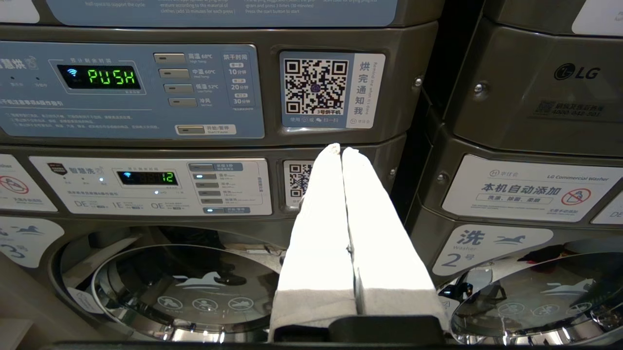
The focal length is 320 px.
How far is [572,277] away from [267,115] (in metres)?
0.660

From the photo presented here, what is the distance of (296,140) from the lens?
1.195 feet

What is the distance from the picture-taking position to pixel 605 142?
360 millimetres

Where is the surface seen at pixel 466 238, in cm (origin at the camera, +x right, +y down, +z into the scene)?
(23.8, 9.5, 49.9)

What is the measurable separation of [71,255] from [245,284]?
0.311m

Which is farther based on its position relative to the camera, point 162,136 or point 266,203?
point 266,203

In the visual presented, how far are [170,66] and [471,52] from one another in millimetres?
303

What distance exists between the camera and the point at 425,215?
0.497 metres

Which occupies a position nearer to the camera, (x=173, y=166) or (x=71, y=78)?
(x=71, y=78)

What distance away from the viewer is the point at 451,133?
39.7cm

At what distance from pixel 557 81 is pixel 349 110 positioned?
20.3 centimetres

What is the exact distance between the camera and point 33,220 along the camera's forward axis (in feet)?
1.548

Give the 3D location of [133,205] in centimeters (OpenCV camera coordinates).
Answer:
(-24.5, 3.8, 43.2)

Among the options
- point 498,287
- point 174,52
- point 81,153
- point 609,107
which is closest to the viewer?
point 174,52

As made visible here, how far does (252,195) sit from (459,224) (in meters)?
0.306

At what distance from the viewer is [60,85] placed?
0.309 meters

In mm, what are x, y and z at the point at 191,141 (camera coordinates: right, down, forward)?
(-135, -41, 355)

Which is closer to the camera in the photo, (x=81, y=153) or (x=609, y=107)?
(x=609, y=107)

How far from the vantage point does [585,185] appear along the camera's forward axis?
407mm

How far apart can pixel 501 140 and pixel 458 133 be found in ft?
0.151

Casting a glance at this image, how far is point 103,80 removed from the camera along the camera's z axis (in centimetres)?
30.4

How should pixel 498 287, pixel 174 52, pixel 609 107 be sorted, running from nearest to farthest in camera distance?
pixel 174 52 → pixel 609 107 → pixel 498 287

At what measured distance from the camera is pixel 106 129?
13.51 inches
